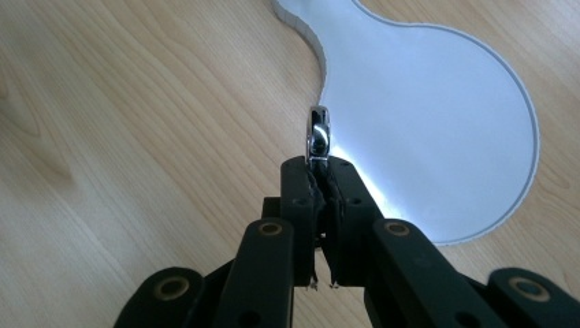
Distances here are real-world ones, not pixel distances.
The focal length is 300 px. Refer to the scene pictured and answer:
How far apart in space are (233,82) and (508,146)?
0.709 ft

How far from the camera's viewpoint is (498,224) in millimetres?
213

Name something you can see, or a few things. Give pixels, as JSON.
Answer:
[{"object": "small shiny metal ring", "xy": [318, 134]}]

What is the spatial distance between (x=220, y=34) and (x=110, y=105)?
0.333ft

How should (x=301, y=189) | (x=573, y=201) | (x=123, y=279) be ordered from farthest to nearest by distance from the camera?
1. (x=573, y=201)
2. (x=123, y=279)
3. (x=301, y=189)

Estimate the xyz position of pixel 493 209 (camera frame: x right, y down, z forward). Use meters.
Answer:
(0.149, 0.034, 0.216)

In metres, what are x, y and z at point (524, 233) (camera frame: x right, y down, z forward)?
(0.181, 0.053, 0.227)

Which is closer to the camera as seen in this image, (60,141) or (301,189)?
(301,189)

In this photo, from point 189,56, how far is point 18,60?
0.424 ft

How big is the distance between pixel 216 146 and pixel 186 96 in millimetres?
46

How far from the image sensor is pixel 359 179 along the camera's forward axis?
9.3cm

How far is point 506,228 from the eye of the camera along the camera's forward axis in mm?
227

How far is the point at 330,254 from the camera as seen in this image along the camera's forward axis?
8.6 centimetres

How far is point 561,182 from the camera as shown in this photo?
0.23m

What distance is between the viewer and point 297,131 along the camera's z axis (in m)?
0.23

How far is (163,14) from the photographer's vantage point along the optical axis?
23.7 centimetres

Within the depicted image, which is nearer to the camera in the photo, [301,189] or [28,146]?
[301,189]

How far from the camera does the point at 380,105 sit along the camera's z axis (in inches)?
8.86
